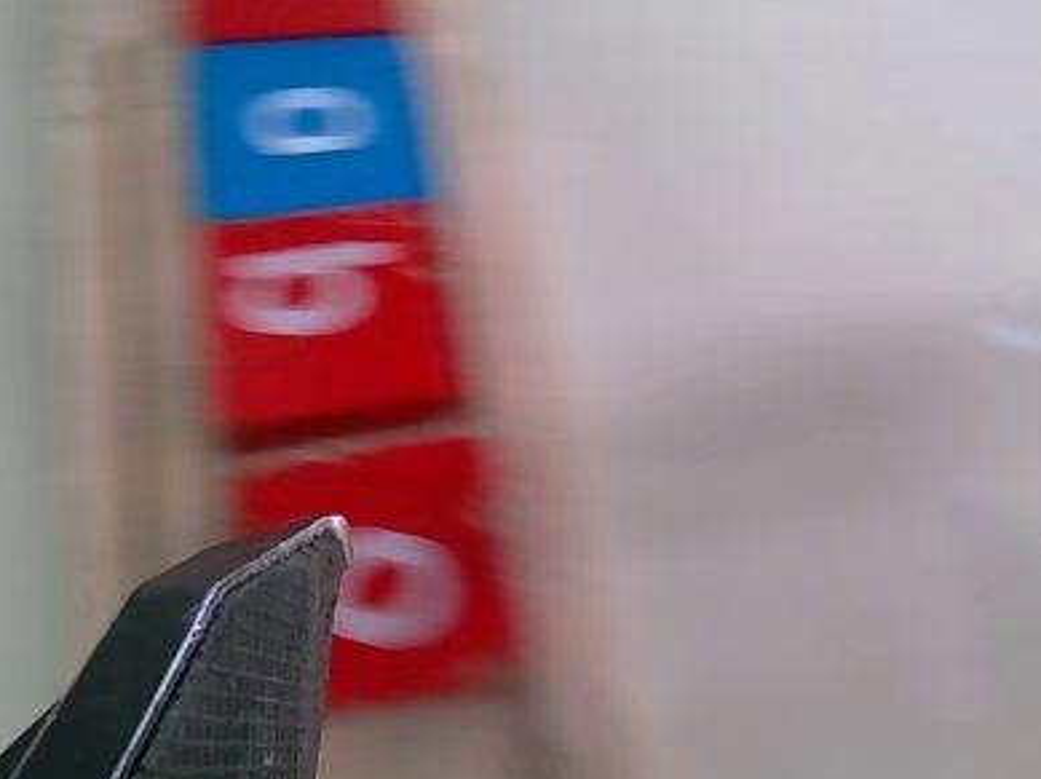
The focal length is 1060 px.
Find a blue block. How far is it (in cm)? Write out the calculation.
Position in the image: (301, 121)
Opposite edges: (194, 136), (409, 112)
Size in pixels = √((409 − 194)² + (136 − 112)²) = 216 px
Actual size ≈ 3.1 cm
Distance from the camera = focal length × actual size ÷ size in pixels = 1060 × 3.1 ÷ 216 = 15.2 cm
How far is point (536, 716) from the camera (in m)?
0.130
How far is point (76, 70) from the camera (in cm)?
16.1
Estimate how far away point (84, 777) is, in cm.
6.0
